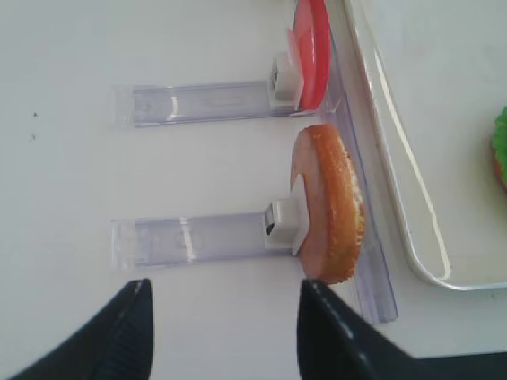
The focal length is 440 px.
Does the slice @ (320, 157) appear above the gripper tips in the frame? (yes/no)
Yes
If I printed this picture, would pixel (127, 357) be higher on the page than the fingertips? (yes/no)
No
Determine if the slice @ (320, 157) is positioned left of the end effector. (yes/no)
No
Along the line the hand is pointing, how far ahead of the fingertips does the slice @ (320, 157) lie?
0.117 m
